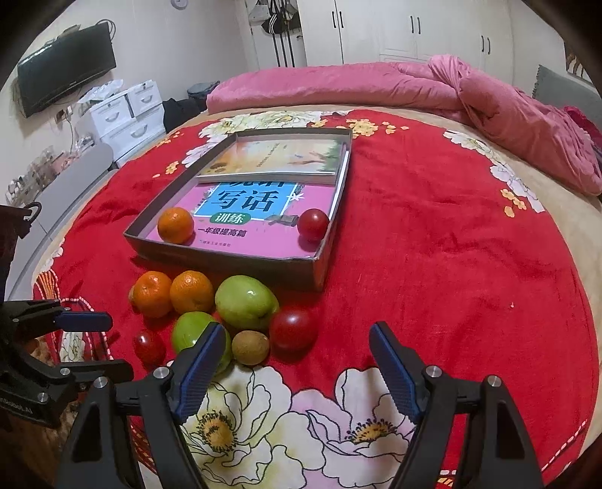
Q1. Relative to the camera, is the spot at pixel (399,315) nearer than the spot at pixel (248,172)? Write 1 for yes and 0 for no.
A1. 1

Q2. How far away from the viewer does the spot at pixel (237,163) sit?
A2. 32.3 cm

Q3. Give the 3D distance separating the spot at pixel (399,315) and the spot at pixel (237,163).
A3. 30.5 cm

